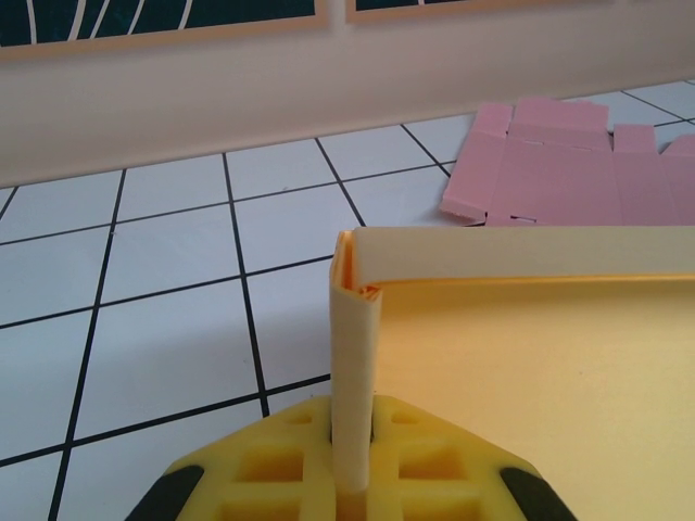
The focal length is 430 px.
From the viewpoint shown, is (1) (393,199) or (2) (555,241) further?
(1) (393,199)

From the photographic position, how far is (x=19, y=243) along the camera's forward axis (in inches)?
13.60

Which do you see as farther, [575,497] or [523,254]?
[575,497]

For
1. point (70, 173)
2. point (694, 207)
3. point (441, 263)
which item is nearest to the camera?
point (441, 263)

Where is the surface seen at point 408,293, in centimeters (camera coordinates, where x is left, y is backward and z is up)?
(-1.5, -10.3, -0.7)

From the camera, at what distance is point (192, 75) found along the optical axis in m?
0.434

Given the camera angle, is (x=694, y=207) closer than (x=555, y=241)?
No

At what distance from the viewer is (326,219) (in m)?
0.355

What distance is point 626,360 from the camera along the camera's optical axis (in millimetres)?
110

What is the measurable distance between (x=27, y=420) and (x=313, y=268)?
187 mm

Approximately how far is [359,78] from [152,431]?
41.1 cm

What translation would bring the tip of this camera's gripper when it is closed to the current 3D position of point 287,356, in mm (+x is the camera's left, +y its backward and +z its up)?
(36, -159, -21)

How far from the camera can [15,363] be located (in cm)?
25.6

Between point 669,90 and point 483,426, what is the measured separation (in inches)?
24.51

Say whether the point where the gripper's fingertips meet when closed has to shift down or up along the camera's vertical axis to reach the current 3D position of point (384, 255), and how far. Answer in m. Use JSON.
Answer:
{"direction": "up", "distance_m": 0.035}

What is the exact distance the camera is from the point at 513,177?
0.391 m

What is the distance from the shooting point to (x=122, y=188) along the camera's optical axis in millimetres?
405

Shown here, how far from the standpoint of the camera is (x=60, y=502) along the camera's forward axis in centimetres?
19.6

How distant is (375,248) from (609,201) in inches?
14.12

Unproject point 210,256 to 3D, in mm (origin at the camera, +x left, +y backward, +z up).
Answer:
(102, -324, 5)

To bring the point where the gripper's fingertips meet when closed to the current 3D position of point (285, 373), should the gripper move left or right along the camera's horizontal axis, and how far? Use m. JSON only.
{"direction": "left", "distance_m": 0.036}

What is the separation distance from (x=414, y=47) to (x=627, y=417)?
18.10 inches

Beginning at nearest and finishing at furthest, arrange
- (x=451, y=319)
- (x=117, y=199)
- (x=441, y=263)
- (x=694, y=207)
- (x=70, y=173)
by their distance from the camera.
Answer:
(x=441, y=263) → (x=451, y=319) → (x=694, y=207) → (x=117, y=199) → (x=70, y=173)

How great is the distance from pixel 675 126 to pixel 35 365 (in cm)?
61.8

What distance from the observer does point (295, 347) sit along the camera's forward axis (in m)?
0.258

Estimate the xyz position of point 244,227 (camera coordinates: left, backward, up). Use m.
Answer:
(0.082, -0.351, 0.029)

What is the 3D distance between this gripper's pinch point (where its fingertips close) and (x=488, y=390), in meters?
0.039
